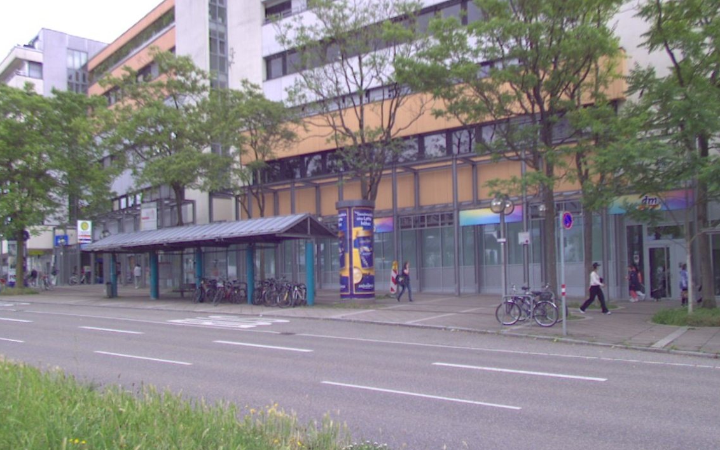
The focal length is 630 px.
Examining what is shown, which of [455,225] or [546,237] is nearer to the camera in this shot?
[546,237]

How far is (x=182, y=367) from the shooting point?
413 inches

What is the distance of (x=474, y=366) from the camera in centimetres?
1114

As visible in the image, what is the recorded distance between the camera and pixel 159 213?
42007 mm

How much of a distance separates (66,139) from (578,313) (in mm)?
31169

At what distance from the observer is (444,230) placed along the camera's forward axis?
32851 millimetres

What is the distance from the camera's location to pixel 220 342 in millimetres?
14958

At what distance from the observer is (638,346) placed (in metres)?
13.6

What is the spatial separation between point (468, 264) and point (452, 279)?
3.88 ft

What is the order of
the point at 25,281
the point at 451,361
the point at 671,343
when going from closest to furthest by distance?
the point at 451,361 → the point at 671,343 → the point at 25,281

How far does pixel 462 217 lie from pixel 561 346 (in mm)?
15629

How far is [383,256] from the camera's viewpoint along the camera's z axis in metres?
35.0

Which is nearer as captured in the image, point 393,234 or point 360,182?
point 360,182

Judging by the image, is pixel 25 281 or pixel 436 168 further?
pixel 25 281

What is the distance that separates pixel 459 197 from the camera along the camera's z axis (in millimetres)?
32379

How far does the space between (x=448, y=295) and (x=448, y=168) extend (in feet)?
21.0

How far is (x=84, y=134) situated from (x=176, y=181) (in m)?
8.58

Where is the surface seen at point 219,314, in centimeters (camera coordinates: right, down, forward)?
(-541, 336, 2425)

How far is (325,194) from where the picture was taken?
1473 inches

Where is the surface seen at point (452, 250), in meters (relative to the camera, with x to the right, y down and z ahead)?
(4.80, 1.27, 32.72)

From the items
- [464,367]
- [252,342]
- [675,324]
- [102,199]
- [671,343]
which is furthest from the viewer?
[102,199]

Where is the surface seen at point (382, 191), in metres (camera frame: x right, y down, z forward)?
(1.24, -1.78, 35.07)

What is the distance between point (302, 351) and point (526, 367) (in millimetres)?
4716
